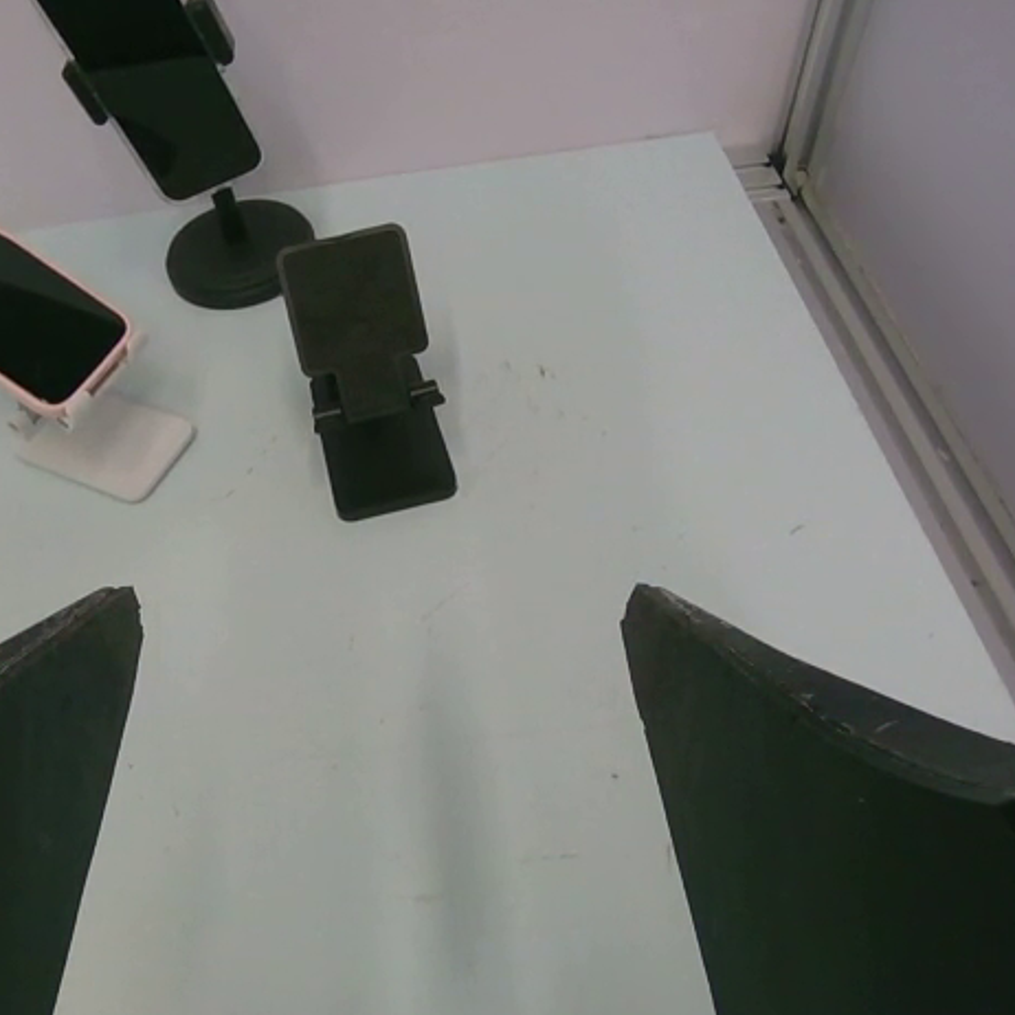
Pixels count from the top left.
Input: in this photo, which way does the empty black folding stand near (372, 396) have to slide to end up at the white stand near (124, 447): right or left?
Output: Left
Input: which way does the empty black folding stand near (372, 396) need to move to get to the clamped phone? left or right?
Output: Left
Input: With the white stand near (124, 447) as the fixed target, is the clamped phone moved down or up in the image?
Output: Down
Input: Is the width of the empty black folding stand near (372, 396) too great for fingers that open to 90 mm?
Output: Nope
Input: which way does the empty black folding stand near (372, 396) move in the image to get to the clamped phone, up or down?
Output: Up
